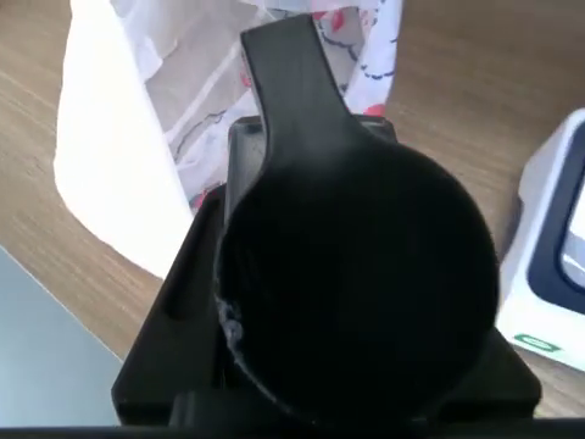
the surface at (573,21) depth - 281 mm.
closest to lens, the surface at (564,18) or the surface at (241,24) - The surface at (564,18).
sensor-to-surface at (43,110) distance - 355 mm.
